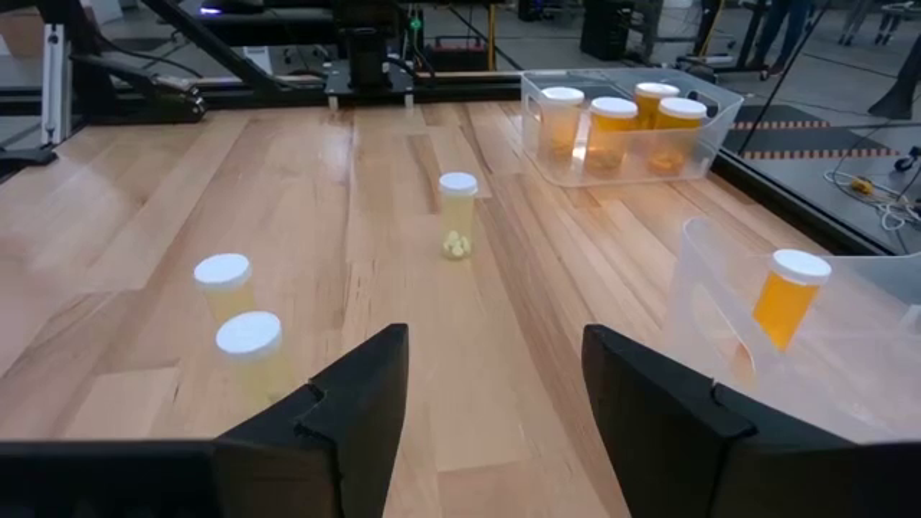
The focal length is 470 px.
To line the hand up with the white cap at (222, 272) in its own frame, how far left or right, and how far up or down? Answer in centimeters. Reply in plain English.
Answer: You'd move 13.4 centimetres to the left and 3.5 centimetres down.
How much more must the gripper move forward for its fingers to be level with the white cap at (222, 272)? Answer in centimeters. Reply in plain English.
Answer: Estimated 12.6 centimetres.
